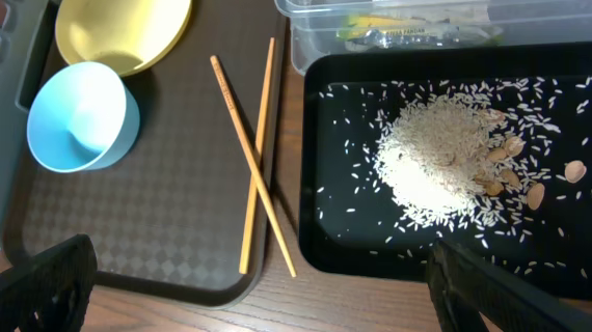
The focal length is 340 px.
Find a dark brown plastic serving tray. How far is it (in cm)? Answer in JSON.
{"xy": [346, 248], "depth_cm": 29.5}
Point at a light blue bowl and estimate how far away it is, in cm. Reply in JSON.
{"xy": [83, 128], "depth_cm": 39.1}
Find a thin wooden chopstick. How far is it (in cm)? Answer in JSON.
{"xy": [242, 136], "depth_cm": 33.4}
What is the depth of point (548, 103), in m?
0.285
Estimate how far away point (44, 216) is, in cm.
37.7
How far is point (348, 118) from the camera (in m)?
0.323
